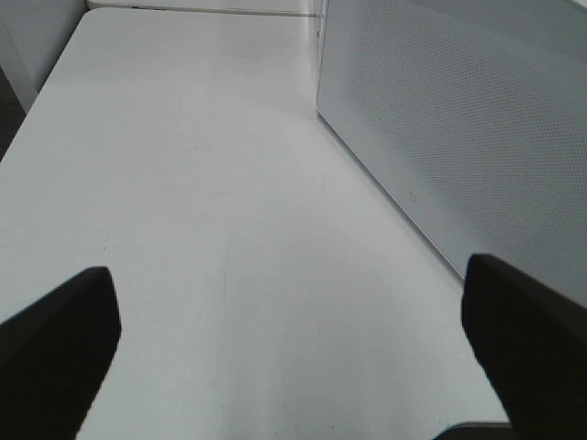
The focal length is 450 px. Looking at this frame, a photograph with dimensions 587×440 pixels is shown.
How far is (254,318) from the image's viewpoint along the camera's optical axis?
15.14 inches

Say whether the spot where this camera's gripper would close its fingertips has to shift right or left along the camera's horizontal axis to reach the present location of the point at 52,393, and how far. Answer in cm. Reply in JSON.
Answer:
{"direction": "left", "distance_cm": 4.7}

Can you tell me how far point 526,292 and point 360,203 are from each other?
372mm

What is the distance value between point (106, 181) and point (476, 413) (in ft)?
1.308

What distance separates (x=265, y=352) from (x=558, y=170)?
0.816 feet

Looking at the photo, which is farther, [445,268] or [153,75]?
[153,75]

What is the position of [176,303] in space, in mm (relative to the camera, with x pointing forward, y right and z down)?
(390, -99, 89)

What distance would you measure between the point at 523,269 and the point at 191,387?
26.4 cm

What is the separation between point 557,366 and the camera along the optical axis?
0.086 m

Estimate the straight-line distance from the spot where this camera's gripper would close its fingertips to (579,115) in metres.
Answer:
0.229

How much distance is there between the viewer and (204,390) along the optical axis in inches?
13.64

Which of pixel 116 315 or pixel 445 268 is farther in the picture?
pixel 445 268

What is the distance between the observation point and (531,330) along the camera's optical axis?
0.094m

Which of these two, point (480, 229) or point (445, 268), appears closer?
point (480, 229)

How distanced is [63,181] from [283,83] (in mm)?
286

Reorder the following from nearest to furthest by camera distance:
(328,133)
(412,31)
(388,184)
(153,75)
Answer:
(412,31)
(388,184)
(328,133)
(153,75)

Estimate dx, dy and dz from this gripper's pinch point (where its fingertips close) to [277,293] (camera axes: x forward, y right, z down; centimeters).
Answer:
(27.9, -1.3, 5.1)

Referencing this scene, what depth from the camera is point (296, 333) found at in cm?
37.8

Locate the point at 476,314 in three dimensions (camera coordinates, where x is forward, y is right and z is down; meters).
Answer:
(0.117, 0.047, 0.029)

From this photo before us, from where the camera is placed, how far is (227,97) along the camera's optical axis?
1.862 ft

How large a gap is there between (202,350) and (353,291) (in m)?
0.139

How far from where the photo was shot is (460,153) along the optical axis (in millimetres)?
354

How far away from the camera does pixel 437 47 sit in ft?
1.112

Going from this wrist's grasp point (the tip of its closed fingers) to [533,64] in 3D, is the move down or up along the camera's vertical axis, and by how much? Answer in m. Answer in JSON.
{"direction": "up", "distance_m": 0.113}

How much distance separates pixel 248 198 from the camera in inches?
18.37

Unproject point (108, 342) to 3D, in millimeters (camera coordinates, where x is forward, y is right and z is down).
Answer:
(115, -46, 36)

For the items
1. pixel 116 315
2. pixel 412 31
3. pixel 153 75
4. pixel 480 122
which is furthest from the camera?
pixel 153 75
